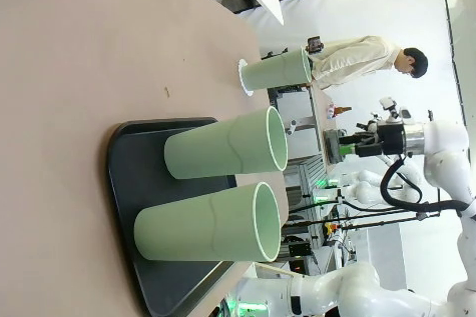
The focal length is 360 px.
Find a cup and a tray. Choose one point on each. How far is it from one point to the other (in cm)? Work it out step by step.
Cup: at (247, 144), depth ≈ 42.2 cm
Tray: at (169, 287), depth ≈ 46.0 cm
Difference in the image plane ≈ 21.0 cm
Depth difference = 46.0 − 42.2 = 3.8 cm
Distance = √(difference in the image plane² + depth difference²) = √(21.0² + 3.8²) = 21.3 cm
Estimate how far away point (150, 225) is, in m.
0.390
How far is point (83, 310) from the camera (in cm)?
30.9
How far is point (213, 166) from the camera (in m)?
0.454
